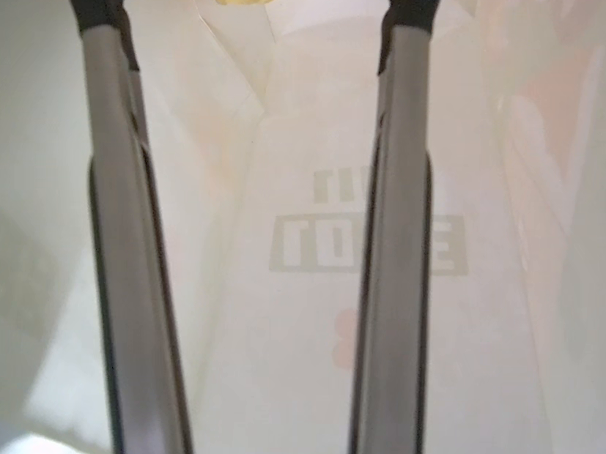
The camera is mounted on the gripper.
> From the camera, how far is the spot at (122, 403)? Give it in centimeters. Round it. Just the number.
7
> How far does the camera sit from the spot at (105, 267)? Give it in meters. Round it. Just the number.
0.07
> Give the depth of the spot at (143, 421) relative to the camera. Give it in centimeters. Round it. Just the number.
7
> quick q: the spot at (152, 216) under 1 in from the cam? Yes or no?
no
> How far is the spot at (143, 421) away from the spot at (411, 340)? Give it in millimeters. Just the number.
38
